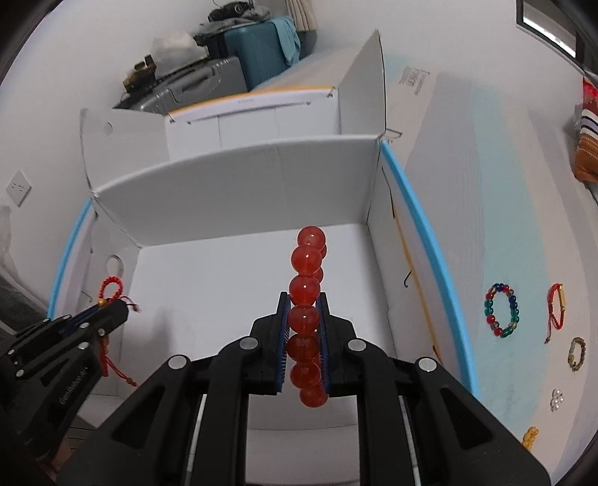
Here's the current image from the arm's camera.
distance camera to the spot at pixel x=185, y=247	27 centimetres.
distance camera to the spot at pixel x=424, y=84	58 centimetres.
distance camera to the spot at pixel x=396, y=160	16 centimetres.
distance camera to the spot at pixel x=426, y=164	35 centimetres.
distance camera to the spot at pixel x=321, y=120	37 centimetres.
distance camera to the spot at pixel x=421, y=243	13 centimetres.
the spot at pixel x=138, y=353 depth	20 centimetres.
range the spot at pixel x=185, y=247 to the spot at pixel x=138, y=353	15 centimetres.
